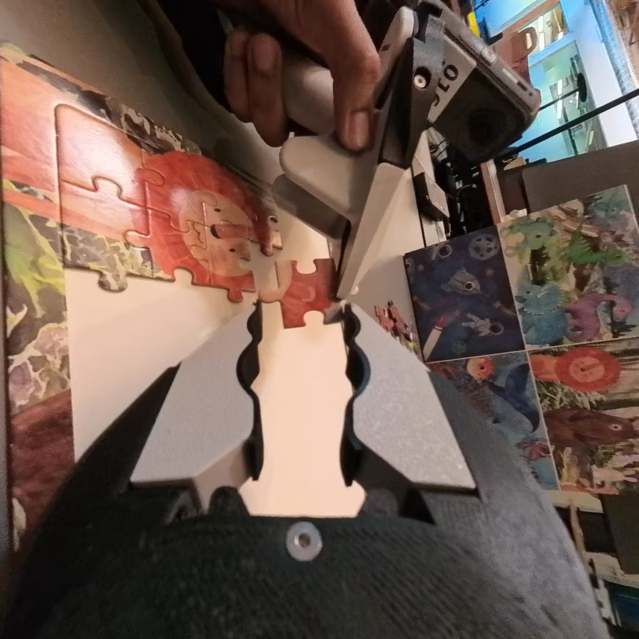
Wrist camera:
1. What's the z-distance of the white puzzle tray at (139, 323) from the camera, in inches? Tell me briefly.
5.0 in, roughly.
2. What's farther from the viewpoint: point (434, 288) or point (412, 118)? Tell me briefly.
It's point (434, 288).
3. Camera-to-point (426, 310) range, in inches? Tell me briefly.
The camera is 15.9 in from point (426, 310).
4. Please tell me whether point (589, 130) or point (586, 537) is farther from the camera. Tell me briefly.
Point (589, 130) is more distant.
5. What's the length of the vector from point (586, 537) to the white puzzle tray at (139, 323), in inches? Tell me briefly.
Close to 213.9 in.
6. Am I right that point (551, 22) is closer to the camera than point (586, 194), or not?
no
